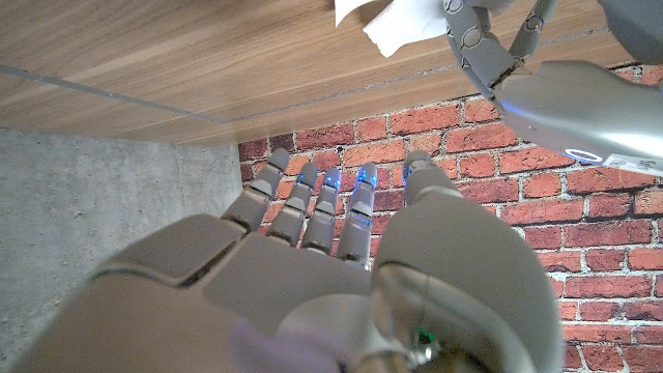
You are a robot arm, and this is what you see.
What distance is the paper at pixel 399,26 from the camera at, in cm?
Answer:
23.6cm
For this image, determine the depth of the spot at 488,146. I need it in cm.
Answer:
62.9cm
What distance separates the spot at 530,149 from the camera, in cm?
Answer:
60.8cm
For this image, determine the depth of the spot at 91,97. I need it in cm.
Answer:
31.4cm
